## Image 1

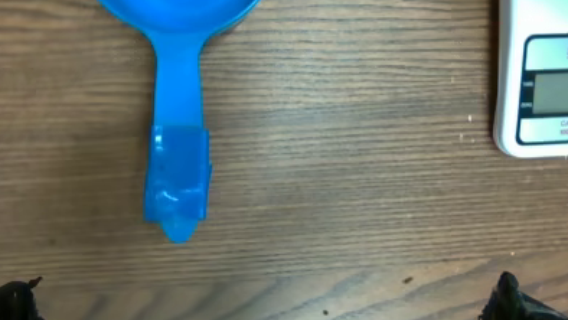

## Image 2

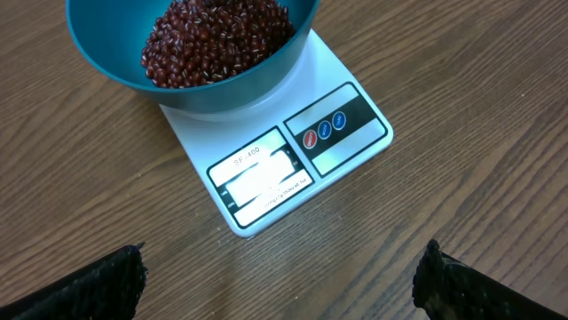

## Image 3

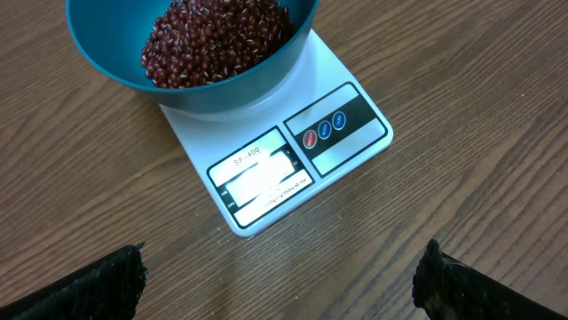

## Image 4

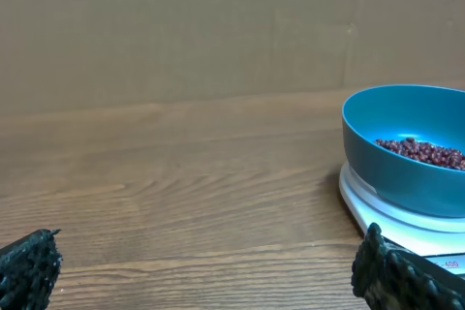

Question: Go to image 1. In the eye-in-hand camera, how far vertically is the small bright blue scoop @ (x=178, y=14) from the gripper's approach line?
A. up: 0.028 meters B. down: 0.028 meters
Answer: A

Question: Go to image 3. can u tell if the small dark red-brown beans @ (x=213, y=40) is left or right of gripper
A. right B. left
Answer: B

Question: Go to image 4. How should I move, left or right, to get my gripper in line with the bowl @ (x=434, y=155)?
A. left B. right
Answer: B

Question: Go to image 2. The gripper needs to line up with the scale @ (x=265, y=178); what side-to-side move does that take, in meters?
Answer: left: 0.015 meters

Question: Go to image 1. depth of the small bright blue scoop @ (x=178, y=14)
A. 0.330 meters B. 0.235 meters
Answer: B

